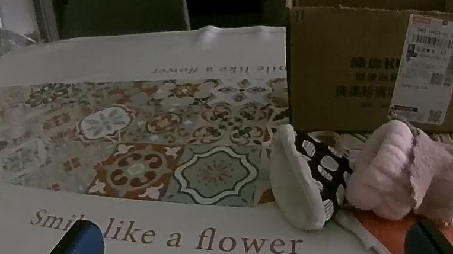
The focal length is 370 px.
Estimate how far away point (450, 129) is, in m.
0.409
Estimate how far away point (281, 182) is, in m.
0.323
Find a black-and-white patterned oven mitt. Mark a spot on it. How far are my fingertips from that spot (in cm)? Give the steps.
Where the fingertips would meet: at (253, 215), depth ≈ 13.1 cm
Black-and-white patterned oven mitt: at (309, 173), depth ≈ 29.4 cm
Forward = object depth - fingertip depth = 29.4 - 13.1 = 16.3 cm
Right of the fingertips ≈ 4.5 cm
Down from the fingertips ≈ 0.8 cm
Straight-line distance = √(forward² + right² + down²) = √(16.3² + 4.5² + 0.8²) = 16.9 cm
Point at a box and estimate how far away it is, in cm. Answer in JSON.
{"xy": [345, 34], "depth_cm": 36.7}
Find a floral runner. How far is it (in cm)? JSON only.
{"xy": [157, 141], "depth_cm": 44.5}
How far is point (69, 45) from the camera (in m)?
0.858
